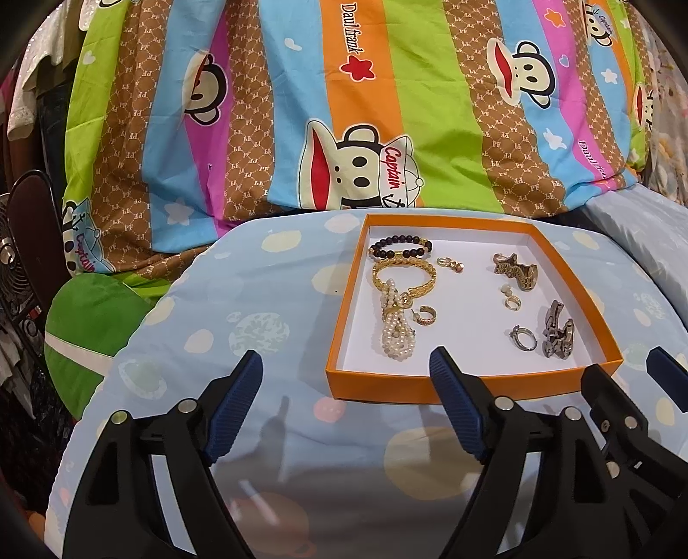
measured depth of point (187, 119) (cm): 41.2
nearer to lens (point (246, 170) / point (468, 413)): point (468, 413)
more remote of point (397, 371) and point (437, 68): point (437, 68)
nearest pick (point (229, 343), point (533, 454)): point (533, 454)
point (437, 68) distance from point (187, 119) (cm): 52.6
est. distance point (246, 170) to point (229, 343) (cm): 38.0
